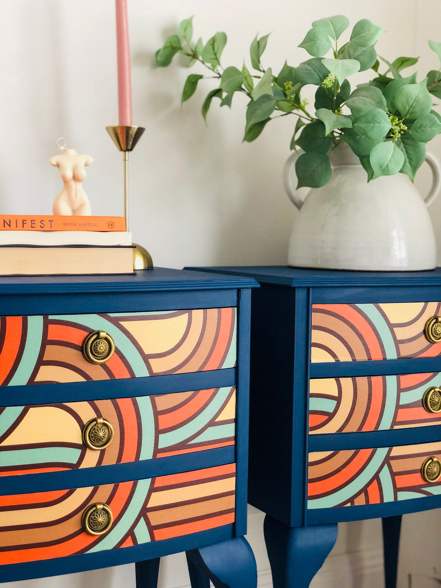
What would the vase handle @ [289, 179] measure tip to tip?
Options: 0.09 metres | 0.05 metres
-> 0.09 metres
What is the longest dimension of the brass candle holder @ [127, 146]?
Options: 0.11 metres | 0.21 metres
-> 0.21 metres
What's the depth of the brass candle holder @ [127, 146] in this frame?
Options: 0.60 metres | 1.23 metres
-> 1.23 metres
